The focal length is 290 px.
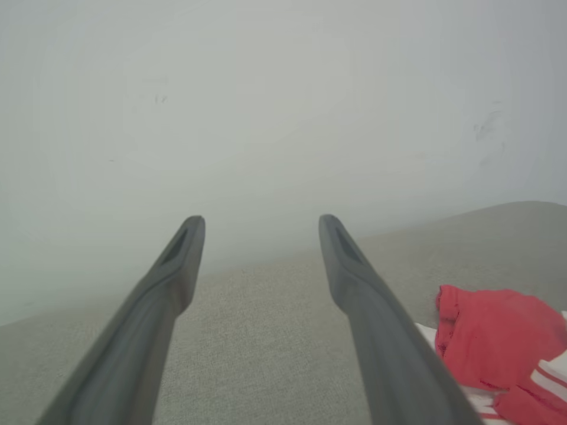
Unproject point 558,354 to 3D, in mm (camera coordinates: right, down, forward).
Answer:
(216, 112, 226)

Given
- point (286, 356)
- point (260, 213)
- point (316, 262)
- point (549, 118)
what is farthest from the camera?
point (549, 118)

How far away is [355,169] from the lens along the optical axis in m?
0.651

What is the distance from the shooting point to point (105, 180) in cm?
51.1

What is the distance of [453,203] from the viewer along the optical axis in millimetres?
781

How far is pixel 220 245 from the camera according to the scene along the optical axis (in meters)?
0.626

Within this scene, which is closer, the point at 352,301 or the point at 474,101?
the point at 352,301

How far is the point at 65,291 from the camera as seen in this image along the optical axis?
57.0 cm

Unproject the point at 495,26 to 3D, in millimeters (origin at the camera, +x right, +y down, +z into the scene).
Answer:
(476, -417, 629)

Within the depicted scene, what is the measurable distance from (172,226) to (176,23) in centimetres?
36.7

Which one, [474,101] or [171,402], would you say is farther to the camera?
[474,101]

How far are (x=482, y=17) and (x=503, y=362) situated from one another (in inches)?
28.25

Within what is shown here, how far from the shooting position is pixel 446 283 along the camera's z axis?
37.8 cm

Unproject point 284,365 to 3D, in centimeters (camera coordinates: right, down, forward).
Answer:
(0.1, 14.9, 28.5)

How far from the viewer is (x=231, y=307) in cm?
36.7

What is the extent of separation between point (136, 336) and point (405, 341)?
57 mm

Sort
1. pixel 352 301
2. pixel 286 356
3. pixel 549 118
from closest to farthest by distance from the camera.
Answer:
1. pixel 352 301
2. pixel 286 356
3. pixel 549 118

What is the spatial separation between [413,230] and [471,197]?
15.21 inches

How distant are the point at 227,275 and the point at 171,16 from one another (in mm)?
428

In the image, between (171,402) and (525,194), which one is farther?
(525,194)

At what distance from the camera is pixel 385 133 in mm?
642

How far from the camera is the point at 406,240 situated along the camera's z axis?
49.0cm

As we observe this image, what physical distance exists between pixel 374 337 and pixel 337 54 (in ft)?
1.944
